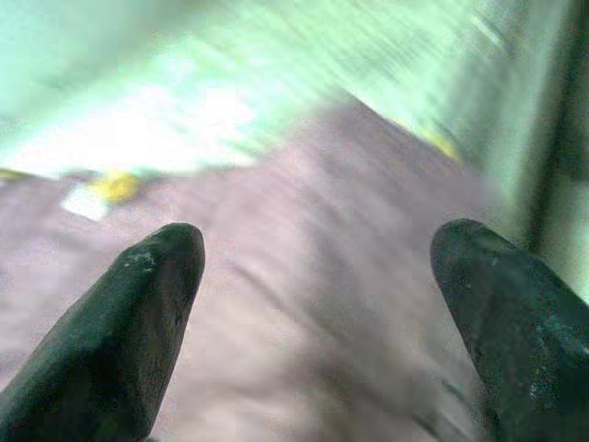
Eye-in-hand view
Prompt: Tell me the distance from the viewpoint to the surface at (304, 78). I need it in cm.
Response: 43.3 centimetres

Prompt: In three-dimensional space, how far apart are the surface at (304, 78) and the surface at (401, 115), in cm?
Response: 18.1 centimetres

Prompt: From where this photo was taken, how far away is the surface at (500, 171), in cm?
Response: 28.3 centimetres

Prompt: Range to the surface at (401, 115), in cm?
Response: 29.0 centimetres

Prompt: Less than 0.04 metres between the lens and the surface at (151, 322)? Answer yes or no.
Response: no

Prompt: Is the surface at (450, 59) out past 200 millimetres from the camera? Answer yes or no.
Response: yes

